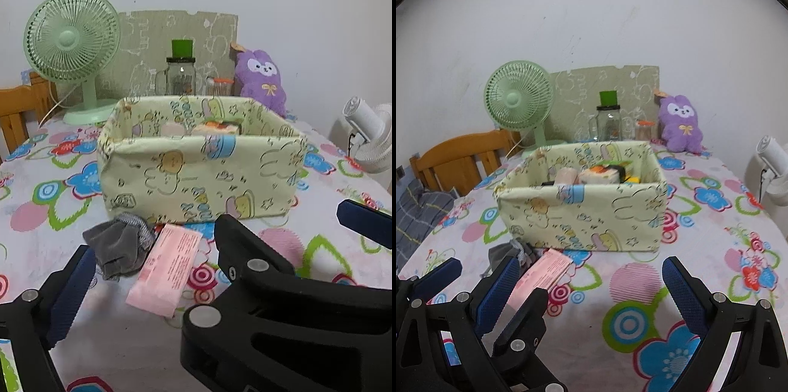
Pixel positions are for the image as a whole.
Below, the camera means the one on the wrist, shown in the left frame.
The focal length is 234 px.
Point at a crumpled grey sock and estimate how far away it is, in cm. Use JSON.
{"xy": [118, 244], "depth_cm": 17.6}
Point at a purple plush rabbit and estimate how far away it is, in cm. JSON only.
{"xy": [262, 80], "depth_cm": 54.0}
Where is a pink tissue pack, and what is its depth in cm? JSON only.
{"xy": [167, 269], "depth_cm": 18.5}
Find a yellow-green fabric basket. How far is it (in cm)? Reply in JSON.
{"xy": [198, 175], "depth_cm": 20.3}
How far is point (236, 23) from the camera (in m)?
0.551
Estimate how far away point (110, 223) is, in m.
0.198
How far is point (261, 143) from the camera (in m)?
0.187
